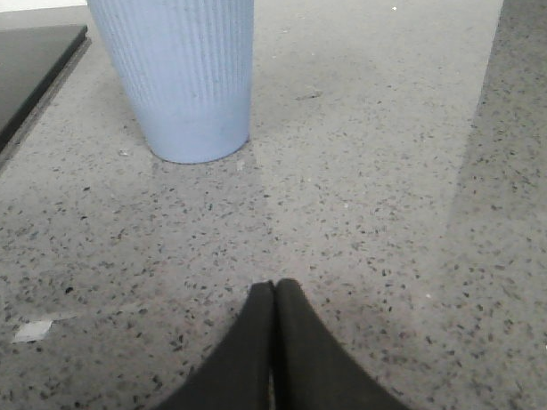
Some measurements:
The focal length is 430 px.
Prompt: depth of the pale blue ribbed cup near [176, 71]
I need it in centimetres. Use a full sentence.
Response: The pale blue ribbed cup near [176, 71] appears at a camera distance of 18.1 centimetres.

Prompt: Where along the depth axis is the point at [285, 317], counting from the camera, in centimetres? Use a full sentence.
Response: The point at [285, 317] appears at a camera distance of 9.2 centimetres.

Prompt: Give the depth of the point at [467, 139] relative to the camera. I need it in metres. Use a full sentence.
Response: The z-distance from the camera to the point at [467, 139] is 0.235 metres.

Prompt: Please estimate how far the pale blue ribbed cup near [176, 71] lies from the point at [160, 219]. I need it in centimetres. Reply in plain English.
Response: Straight-line distance, the pale blue ribbed cup near [176, 71] to the point at [160, 219]: 6.4 centimetres.

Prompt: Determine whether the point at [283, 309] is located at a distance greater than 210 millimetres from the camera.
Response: No

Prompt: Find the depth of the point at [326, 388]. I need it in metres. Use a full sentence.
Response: From the viewpoint of this photo, the point at [326, 388] is 0.068 metres away.

